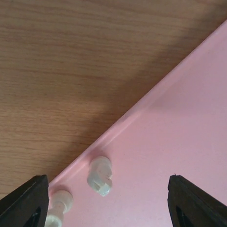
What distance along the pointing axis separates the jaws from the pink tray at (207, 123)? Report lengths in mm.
60 millimeters or so.
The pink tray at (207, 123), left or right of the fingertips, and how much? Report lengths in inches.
3.0 inches right to line up with the pink tray at (207, 123).
